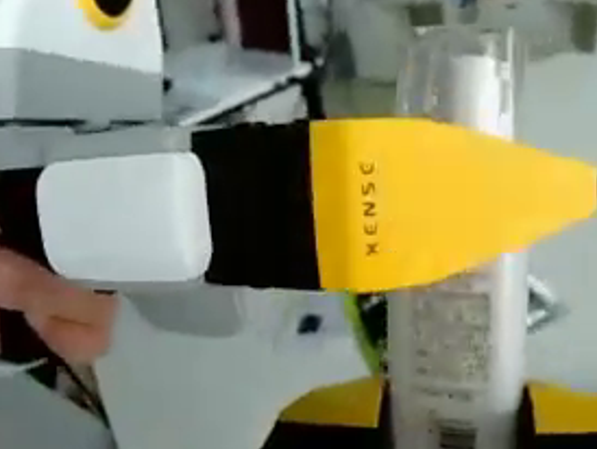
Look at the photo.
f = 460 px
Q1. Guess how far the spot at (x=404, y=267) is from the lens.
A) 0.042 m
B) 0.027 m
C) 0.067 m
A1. C)

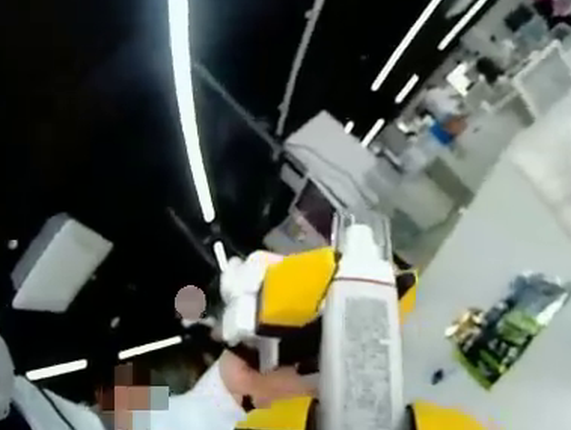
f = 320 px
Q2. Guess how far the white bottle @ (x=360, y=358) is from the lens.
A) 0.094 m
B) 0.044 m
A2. A)

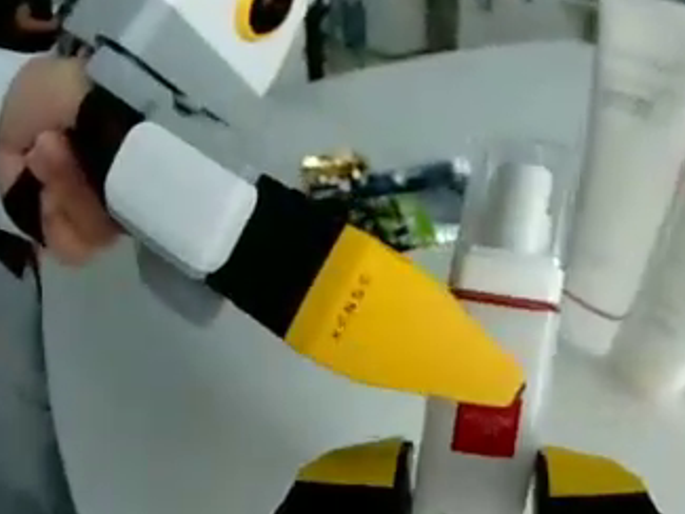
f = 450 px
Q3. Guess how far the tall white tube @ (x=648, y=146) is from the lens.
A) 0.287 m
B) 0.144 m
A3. B)

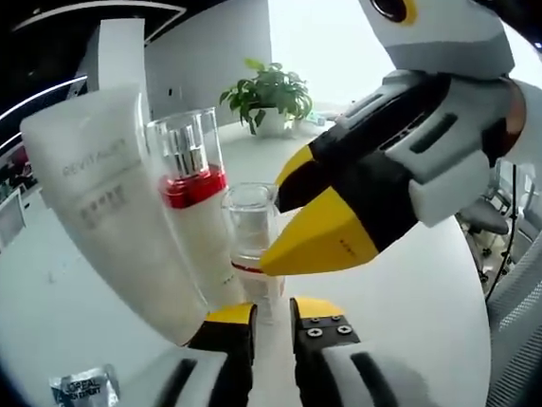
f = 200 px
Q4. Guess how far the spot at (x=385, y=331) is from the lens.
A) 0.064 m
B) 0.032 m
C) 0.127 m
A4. C)

